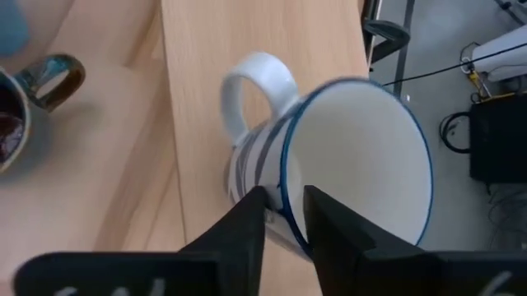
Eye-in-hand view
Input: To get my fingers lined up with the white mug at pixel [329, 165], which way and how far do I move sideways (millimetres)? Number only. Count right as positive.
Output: 28
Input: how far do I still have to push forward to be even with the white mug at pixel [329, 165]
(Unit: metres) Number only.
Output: 0.043
